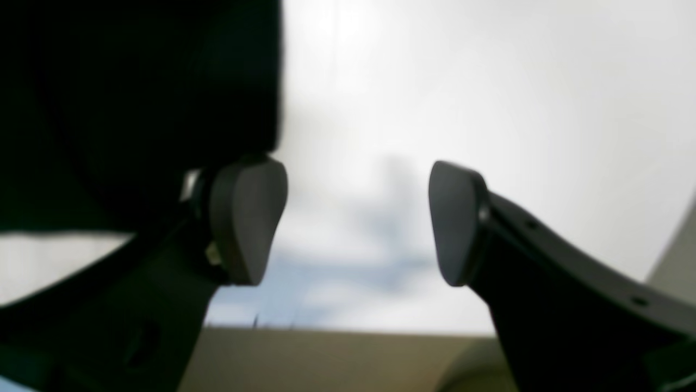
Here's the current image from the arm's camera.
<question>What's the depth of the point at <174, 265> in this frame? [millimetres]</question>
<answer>70 millimetres from the camera.</answer>
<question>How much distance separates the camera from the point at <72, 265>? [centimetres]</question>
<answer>I'd estimate 16.5 centimetres.</answer>
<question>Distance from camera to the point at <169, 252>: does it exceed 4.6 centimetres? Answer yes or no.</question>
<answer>yes</answer>
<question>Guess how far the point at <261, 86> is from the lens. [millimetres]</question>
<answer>Close to 143 millimetres.</answer>
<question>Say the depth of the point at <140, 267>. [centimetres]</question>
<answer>Looks like 6.1 centimetres.</answer>
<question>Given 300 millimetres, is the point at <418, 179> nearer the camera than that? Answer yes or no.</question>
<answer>yes</answer>
